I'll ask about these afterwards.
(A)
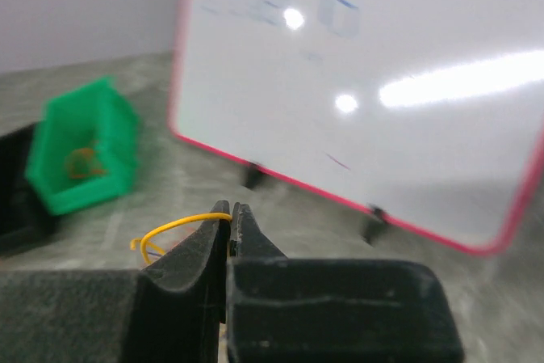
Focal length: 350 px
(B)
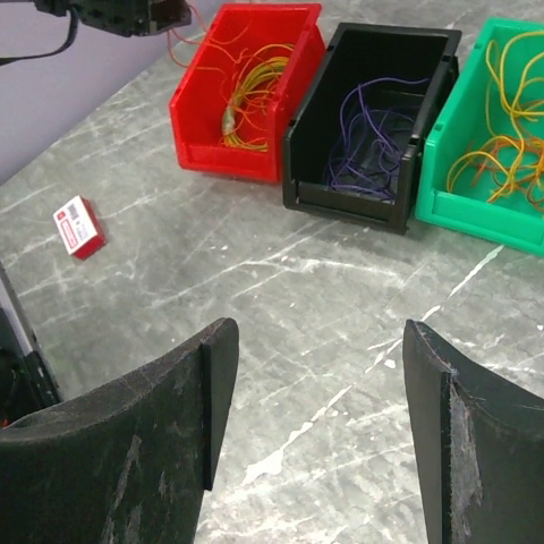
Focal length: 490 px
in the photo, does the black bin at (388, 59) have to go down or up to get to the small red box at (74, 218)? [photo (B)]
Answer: down
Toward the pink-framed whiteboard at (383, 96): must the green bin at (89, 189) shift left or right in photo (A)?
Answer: right
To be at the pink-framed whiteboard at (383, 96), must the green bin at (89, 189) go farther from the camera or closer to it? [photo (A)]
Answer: closer
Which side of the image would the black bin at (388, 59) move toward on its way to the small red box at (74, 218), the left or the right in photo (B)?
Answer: left
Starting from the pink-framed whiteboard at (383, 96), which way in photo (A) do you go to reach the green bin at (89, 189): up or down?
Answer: down
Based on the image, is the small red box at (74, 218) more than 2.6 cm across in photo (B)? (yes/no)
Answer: yes
